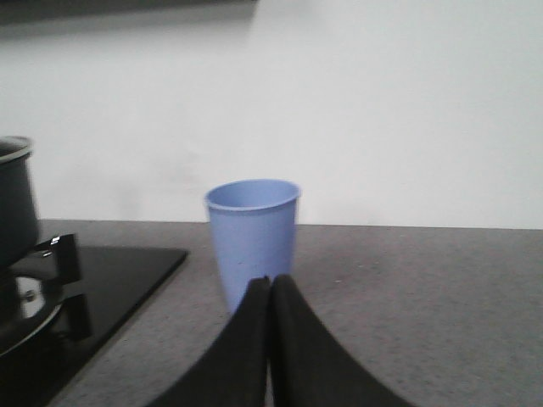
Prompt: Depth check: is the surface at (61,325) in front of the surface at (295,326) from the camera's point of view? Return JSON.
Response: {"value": false}

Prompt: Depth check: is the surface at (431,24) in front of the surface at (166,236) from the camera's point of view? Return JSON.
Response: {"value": true}

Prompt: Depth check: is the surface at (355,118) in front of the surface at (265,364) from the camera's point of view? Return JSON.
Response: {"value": false}

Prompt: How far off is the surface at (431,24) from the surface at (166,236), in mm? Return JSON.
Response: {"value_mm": 409}

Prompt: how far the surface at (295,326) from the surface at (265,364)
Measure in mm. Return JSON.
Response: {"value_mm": 11}

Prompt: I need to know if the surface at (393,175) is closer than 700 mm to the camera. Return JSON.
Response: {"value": true}

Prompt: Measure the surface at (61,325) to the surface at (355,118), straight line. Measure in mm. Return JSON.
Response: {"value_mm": 381}

